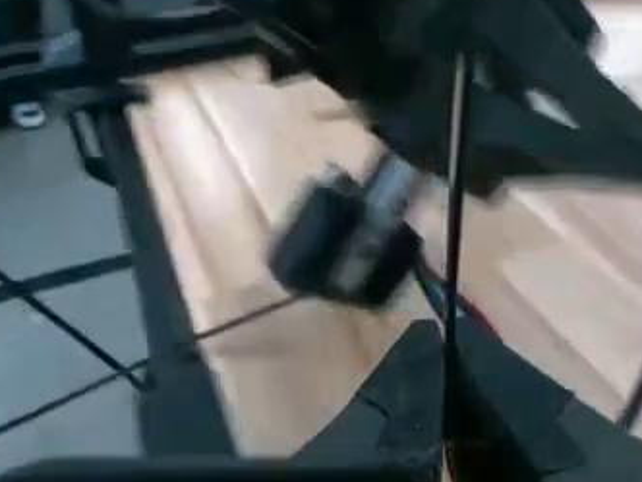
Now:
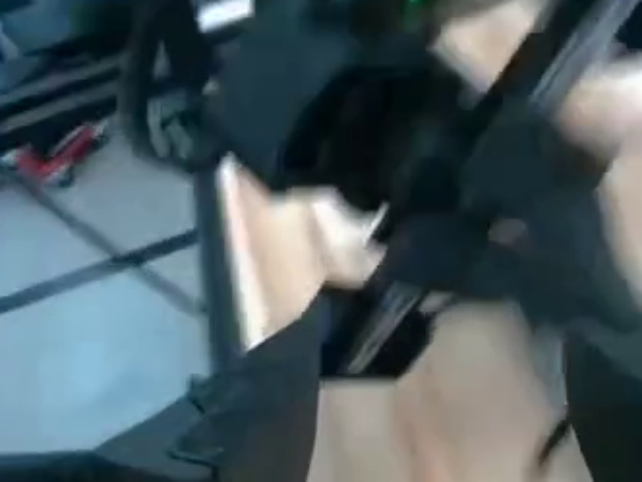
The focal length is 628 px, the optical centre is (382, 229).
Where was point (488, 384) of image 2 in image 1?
hidden
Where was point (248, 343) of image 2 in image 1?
[187, 317]
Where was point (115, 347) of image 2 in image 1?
out of view
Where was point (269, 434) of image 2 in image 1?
on the gripper
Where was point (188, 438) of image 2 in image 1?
on the gripper
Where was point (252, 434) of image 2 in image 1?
on the gripper
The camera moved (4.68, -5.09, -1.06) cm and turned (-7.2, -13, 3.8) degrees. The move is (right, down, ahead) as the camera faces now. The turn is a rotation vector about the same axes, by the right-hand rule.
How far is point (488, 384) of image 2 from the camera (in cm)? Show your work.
In image 1: hidden, so can't triangulate
Depth by eye ~ 26.8 cm
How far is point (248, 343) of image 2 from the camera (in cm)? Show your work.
In image 1: (187, 317)
Lens distortion: small
Without the rotation = (187, 317) rotated by (7.2, 13, -3.8) degrees = (340, 243)
Parallax in y = 243 - 343 = -100 px
Pixels from centre = 243 - 229 = 14 px
Depth = (focal length * move down - pixels from centre * move ahead) / parallax = (628 * (-5.09) - 14 * (-1.06)) / (-100) = (-3196.52 - (-14.84)) / (-100) = -3181.68 / (-100) = 31.8 cm
